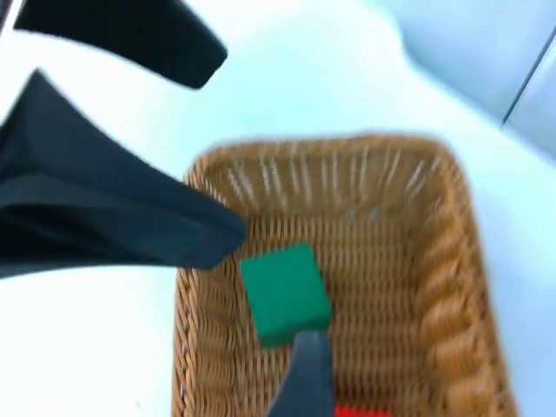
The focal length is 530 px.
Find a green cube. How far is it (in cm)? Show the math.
Location: (287, 293)
Endpoints: (250, 305), (322, 285)
Size in pixels = √((322 − 250)² + (305 − 285)²) = 75 px
Actual size ≈ 4.7 cm
Depth = focal length × actual size ÷ size in pixels = 530 × 4.7 ÷ 75 = 33.2 cm
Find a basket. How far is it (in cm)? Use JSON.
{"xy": [379, 203], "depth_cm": 40.6}
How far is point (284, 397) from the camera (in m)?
0.087
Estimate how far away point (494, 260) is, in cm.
40.1
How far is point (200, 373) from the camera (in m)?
0.324
